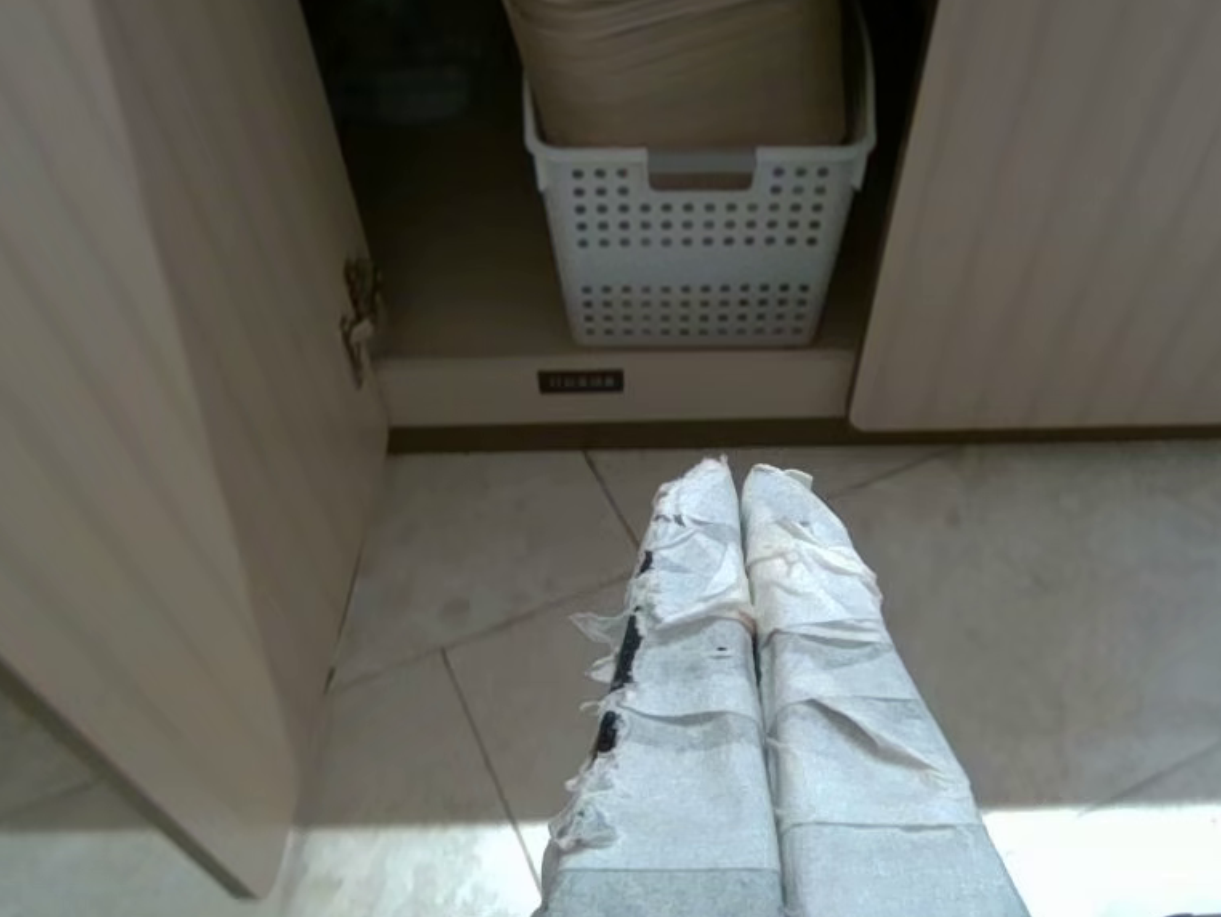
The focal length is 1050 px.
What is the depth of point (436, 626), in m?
0.857
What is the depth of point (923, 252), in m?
0.751
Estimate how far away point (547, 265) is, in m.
0.983
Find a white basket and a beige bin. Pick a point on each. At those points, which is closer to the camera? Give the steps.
White basket: pixel (694, 266), depth ≈ 85.1 cm
Beige bin: pixel (681, 61), depth ≈ 72.8 cm
Comparison: 72.8 < 85.1
Closer to the camera: beige bin
